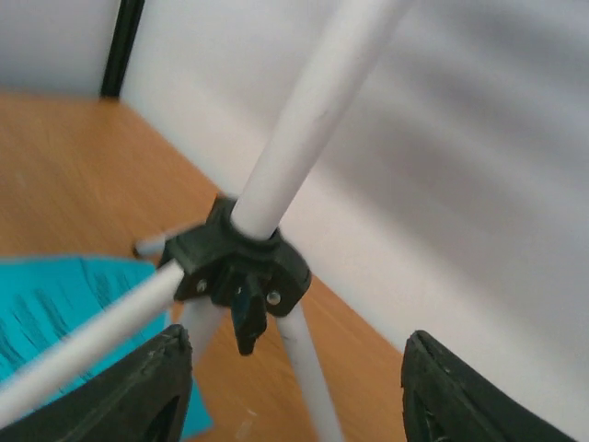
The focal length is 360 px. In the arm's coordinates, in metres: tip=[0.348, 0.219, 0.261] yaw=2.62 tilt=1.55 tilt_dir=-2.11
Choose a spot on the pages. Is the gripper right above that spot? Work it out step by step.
Pages: at (55, 304)
Where the gripper would land: below the picture
Offset right in the picture ≈ -0.120 m
Offset up in the picture ≈ 0.183 m
Picture right, in the arm's axes = (cos(yaw), sin(yaw)) = (cos(2.62), sin(2.62)) = (-0.867, 0.498)
Picture up, in the arm's axes = (-sin(yaw), cos(yaw)) = (-0.498, -0.867)
Move = offset right * picture right + offset up * picture up = -0.120 * (-0.867, 0.498) + 0.183 * (-0.498, -0.867) = (0.013, -0.218) m
Goal = tip + move = (0.348, 0.219) + (0.013, -0.218) = (0.361, 0.001) m
Distance to move = sqrt(0.013^2 + (-0.218)^2) = 0.218 m
Lined up (within 0.02 m)? 0.218 >= 0.02, so no
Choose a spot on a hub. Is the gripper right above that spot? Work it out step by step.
Hub: at (241, 262)
Where the gripper would land: below the picture
Offset right in the picture ≈ -0.013 m
Offset up in the picture ≈ 0.061 m
Picture right, in the arm's axes = (cos(yaw), sin(yaw)) = (cos(2.62), sin(2.62)) = (-0.867, 0.498)
Picture up, in the arm's axes = (-sin(yaw), cos(yaw)) = (-0.498, -0.867)
Move = offset right * picture right + offset up * picture up = -0.013 * (-0.867, 0.498) + 0.061 * (-0.498, -0.867) = (-0.019, -0.059) m
Goal = tip + move = (0.348, 0.219) + (-0.019, -0.059) = (0.329, 0.160) m
Distance to move = sqrt((-0.019)^2 + (-0.059)^2) = 0.062 m
Lined up (within 0.02 m)? 0.062 >= 0.02, so no
